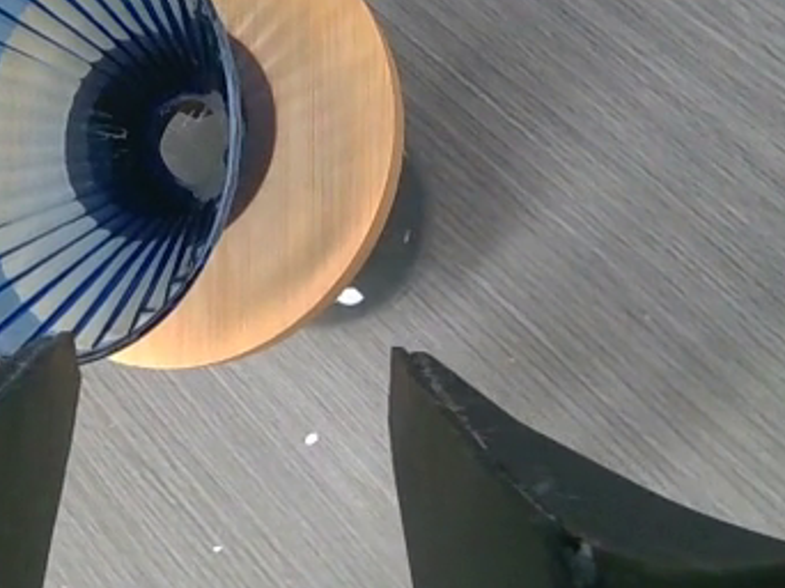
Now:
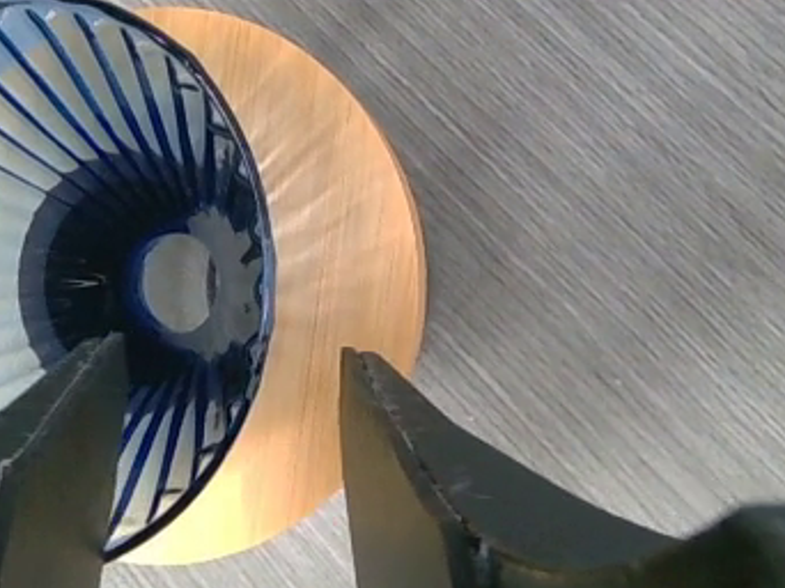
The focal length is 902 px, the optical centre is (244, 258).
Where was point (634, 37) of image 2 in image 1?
[644, 4]
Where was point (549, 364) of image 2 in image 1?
[582, 304]
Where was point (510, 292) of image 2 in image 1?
[542, 241]
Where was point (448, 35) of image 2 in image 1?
[475, 14]
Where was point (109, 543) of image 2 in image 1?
moved
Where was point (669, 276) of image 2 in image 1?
[688, 217]
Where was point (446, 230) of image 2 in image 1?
[481, 189]
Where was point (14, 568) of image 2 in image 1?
on the gripper
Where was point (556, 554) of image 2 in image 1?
on the gripper
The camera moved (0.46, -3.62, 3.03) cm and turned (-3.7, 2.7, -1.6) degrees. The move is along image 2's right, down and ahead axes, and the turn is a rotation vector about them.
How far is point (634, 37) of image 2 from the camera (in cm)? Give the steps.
Same point in image 1: (644, 4)
Lens distortion: small
With the camera's turn undone = (644, 4) rotated by (3.7, -2.7, 1.6) degrees = (609, -44)
Disparity in y = -44 − 37 = -81 px
Pixels from centre = -44 − 258 = -302 px
Depth = (focal length × move down − pixels from centre × move ahead) / disparity = (902 × (-3.62) − (-302) × 3.03) / (-81) = (-3265.24 − (-915.06)) / (-81) = -2350.18 / (-81) = 29.0 cm
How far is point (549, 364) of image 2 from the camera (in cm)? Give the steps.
Same point in image 1: (582, 304)
Lens distortion: small
With the camera's turn undone = (582, 304) rotated by (3.7, -2.7, 1.6) degrees = (533, 254)
Disparity in y = 254 − 364 = -110 px
Pixels from centre = 254 − 258 = -4 px
Depth = (focal length × move down − pixels from centre × move ahead) / disparity = (902 × (-3.62) − (-4) × 3.03) / (-110) = (-3265.24 − (-12.12)) / (-110) = -3253.12 / (-110) = 29.6 cm
